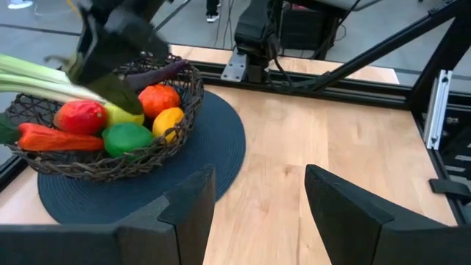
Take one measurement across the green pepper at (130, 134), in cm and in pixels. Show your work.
Actual span ≈ 7.1 cm
Edge pixels: (104, 145), (147, 129)
Apparent span = sqrt((147 - 104)^2 + (145 - 129)^2) = 46 px
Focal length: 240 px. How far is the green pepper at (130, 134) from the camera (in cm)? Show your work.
Distance = focal length * actual span / apparent span = 240 * 7.1 / 46 = 37.0 cm
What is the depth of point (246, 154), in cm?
44.4
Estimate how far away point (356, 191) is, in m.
0.076
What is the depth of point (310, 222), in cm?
35.5
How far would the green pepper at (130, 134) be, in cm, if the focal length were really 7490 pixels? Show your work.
Distance = focal length * actual span / apparent span = 7490 * 7.1 / 46 = 1156.1 cm
